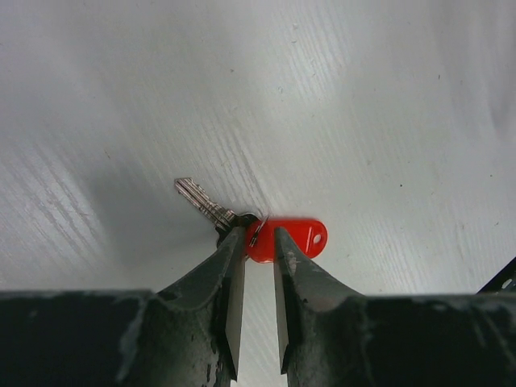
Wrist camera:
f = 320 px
Q: Measured directly from the gripper's fingertips, is the silver key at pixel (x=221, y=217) at most 0.008 meters away? Write 1 for yes and 0 for no.
A: 0
Q: right or left: gripper position relative to the red key tag in the photo?
A: Left
